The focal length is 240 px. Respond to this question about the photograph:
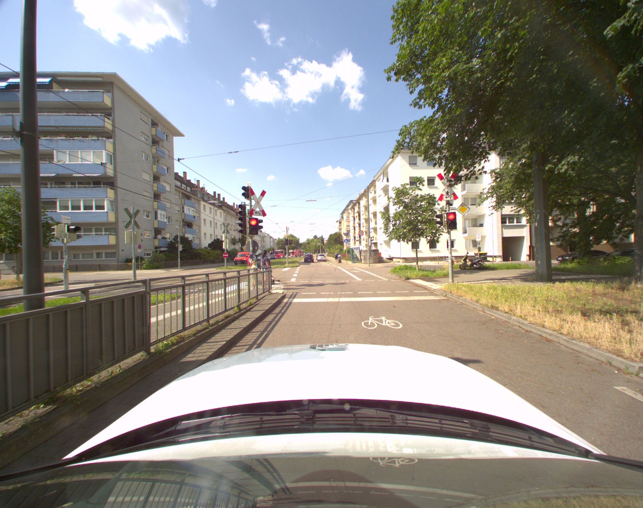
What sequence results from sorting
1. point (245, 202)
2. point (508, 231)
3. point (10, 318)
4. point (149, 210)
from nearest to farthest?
point (10, 318) → point (245, 202) → point (508, 231) → point (149, 210)

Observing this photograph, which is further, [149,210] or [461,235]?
[149,210]

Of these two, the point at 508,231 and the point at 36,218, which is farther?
the point at 508,231

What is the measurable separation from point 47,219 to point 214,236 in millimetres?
63536

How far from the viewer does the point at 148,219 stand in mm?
34513

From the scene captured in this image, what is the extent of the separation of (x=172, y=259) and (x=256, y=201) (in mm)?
28988

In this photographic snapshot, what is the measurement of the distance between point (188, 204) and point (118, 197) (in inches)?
711

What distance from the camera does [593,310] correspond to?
483 cm

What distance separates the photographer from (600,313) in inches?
191

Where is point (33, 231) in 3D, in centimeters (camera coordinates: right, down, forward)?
(-252, -18, 207)

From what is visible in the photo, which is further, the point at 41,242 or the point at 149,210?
the point at 149,210

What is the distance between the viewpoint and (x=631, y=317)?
4.50 meters

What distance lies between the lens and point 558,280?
30.3 ft

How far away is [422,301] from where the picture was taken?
708cm

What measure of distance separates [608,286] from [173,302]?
10419 mm

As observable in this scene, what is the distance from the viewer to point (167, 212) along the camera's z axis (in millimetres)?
38914

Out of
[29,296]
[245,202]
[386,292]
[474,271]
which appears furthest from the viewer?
[474,271]

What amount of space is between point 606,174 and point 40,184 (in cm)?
1874

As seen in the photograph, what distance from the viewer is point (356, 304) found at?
681 centimetres

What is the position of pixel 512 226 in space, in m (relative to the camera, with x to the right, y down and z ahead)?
(22.59, -3.09, 29.09)

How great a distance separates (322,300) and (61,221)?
12840 mm

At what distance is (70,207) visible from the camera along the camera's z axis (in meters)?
27.5

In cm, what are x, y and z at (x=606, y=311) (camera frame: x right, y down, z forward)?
(562, 116, 482)
